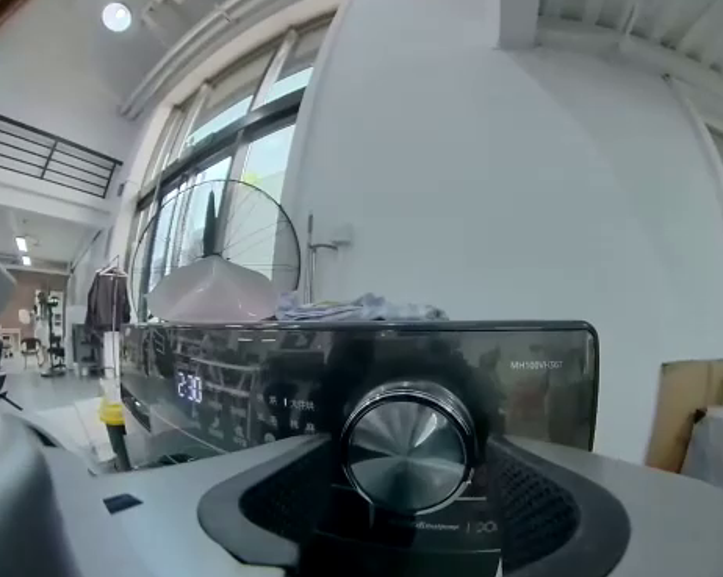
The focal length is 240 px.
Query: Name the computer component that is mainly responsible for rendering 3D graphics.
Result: The graphics card (GPU)
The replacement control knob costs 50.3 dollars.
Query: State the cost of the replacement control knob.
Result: 50.3 dollars
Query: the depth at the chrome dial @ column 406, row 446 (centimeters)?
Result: Estimated at 9.2 centimeters.
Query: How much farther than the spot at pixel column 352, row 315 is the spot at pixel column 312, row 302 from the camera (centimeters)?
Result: 72.5 centimeters, approximately.
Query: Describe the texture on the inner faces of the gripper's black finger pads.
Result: Small raised bumps or dimples
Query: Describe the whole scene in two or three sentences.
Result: A two-fingered gripper is positioned around a round metallic knob on the glossy black control panel of an appliance. Some folded cloth and a pale object lie on top of the appliance, in front of a plain pale wall and tall windows. To the left, the room opens into a bright space with hanging clothes and a railing above.
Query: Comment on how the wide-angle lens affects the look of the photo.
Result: The wide-angle lens bends straight lines, so the walls and window frames look curved.
